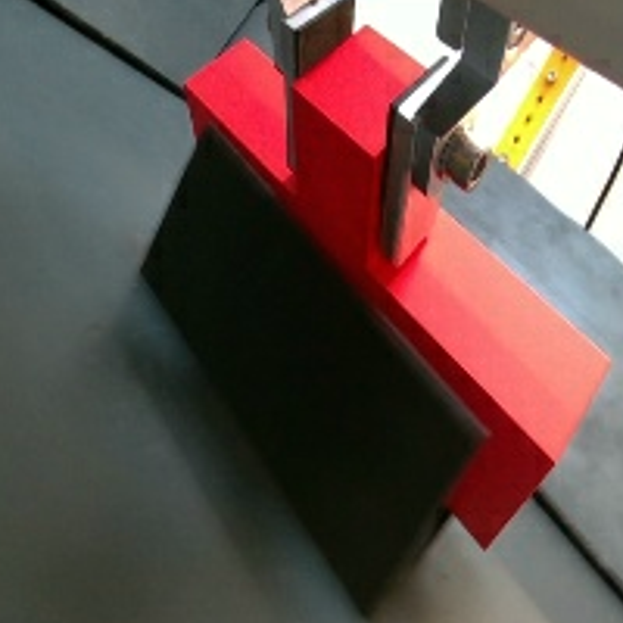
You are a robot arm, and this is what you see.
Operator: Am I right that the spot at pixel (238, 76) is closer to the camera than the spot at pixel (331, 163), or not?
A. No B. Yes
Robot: A
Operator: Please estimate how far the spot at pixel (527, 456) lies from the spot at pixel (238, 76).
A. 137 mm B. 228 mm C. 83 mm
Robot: A
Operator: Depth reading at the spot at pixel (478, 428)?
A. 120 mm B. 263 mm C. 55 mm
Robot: A
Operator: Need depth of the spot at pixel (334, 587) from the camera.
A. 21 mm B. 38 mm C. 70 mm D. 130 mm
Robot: D
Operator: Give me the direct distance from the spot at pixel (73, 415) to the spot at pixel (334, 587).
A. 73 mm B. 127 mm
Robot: A
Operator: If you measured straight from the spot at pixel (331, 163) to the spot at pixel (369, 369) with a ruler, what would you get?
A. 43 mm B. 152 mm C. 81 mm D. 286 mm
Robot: A
